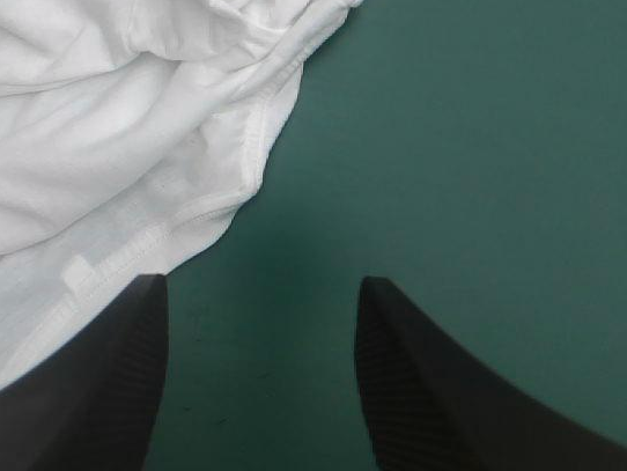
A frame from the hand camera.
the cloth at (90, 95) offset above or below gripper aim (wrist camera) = 0.1 cm up.
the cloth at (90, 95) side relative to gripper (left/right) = Left.
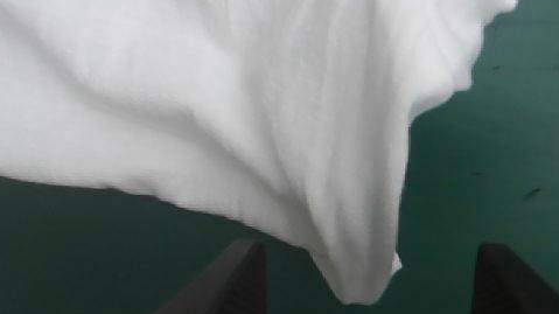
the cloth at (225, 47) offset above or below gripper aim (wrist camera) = 3.6 cm up.
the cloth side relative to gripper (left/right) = Left.
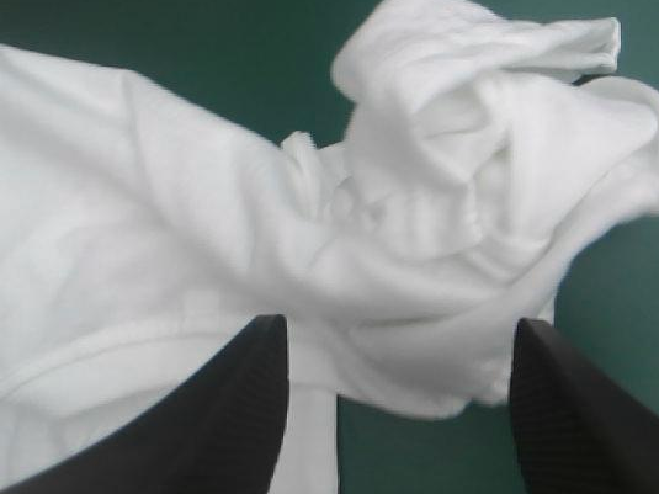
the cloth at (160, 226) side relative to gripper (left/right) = Left.
